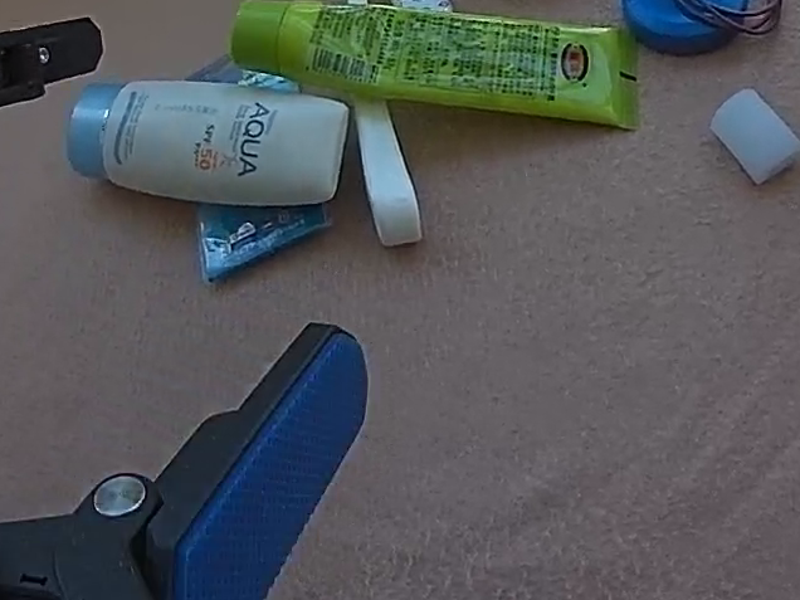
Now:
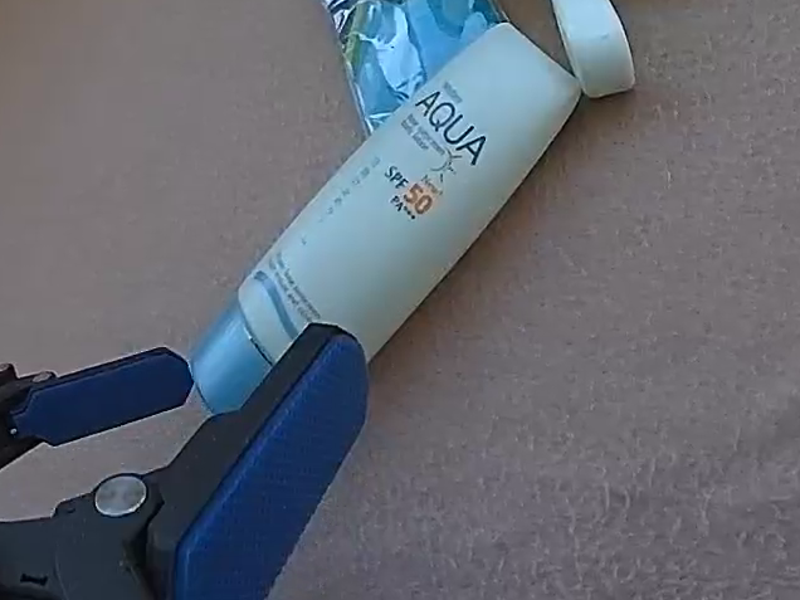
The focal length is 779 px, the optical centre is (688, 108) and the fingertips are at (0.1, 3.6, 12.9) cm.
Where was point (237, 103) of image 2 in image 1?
[93, 210]
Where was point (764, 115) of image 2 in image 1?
[524, 270]
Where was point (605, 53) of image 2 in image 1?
[400, 212]
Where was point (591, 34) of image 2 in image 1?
[391, 196]
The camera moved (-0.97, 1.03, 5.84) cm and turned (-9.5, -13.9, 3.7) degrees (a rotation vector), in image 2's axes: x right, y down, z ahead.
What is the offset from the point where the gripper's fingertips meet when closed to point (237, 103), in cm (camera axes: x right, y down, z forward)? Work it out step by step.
Same point in image 1: (93, 210)
Lens distortion: too large to triangulate
Depth ≈ 26.6 cm
Right of the camera ≈ -17.5 cm
Down from the camera ≈ -0.2 cm
From the fingertips = (right, down, depth) - fingertips = (-17.5, -0.2, 26.6) - (0.1, 3.6, 12.9) = (-17.6, -3.8, 13.7) cm
Is that point where the fingertips would close? no
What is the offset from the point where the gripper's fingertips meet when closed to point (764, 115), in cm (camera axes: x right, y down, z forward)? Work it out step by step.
Same point in image 1: (524, 270)
Lens distortion: too large to triangulate
Depth ≈ 20.4 cm
Right of the camera = (x - centre x) · depth / focal length = (764 - 688) · 20.4 / 779 = 2.0 cm
Down from the camera = (y - centre y) · depth / focal length = (115 - 108) · 20.4 / 779 = 0.2 cm
From the fingertips = (right, down, depth) - fingertips = (2.0, 0.2, 20.4) - (0.1, 3.6, 12.9) = (1.9, -3.4, 7.5) cm
Is that point where the fingertips would close? no
